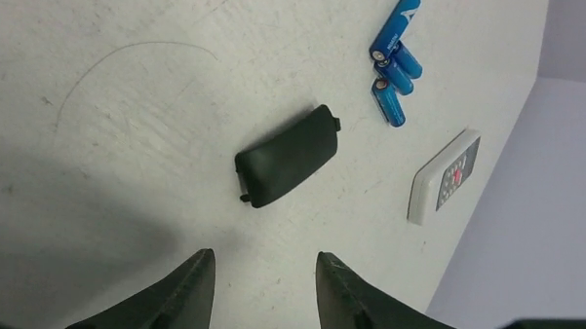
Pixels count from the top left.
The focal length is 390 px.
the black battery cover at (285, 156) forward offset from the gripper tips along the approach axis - 42 millimeters
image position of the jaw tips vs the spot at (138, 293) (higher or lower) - higher
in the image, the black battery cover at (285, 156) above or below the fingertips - above
